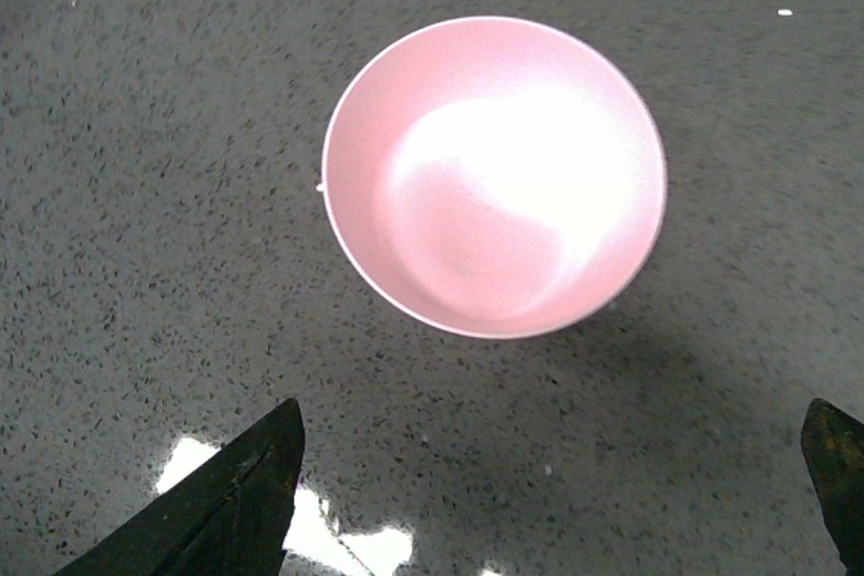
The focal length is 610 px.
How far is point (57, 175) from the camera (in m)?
0.242
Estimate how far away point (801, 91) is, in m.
0.278
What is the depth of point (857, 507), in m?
0.086
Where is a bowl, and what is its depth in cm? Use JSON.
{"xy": [495, 183], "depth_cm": 25.7}
